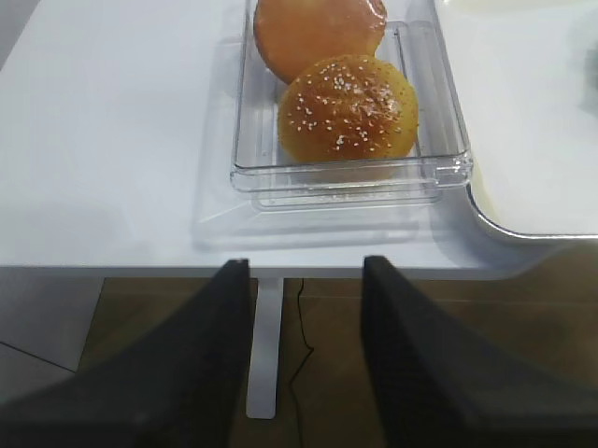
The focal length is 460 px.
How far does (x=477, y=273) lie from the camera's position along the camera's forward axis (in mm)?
274

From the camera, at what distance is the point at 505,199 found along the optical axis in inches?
11.42

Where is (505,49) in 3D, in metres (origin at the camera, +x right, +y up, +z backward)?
(0.159, 0.119, -0.358)

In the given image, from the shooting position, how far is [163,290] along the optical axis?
123.5cm

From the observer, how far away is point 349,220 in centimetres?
29.5

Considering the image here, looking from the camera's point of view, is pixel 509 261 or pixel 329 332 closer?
pixel 509 261

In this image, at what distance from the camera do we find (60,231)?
0.313 meters

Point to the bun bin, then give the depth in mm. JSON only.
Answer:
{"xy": [347, 174], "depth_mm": 257}

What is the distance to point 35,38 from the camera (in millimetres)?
430

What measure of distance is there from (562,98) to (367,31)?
0.479 ft

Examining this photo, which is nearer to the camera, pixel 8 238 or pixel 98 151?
pixel 8 238

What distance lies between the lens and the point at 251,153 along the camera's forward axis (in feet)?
1.087

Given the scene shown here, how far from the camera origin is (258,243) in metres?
0.293

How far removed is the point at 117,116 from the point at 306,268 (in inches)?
8.01

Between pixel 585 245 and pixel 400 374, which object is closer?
pixel 400 374

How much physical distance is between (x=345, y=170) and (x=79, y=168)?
0.207 metres

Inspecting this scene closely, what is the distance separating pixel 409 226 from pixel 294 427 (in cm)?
91.0

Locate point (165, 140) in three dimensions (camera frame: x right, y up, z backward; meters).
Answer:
(-0.102, 0.047, -0.347)
